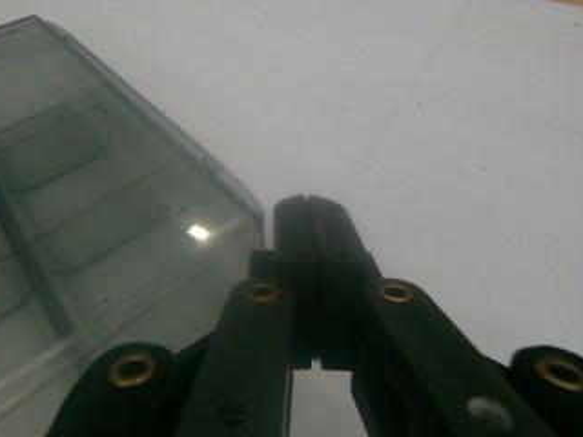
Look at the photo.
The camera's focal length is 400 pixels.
extra depth of the spot at [554, 133] over the spot at [399, 248] = 46mm
the spot at [230, 310] distance to camera = 68mm
the spot at [578, 126] to the spot at [230, 310] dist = 221mm
lens-to-spot at [492, 132] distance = 206mm
lens-to-spot at [578, 126] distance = 208mm
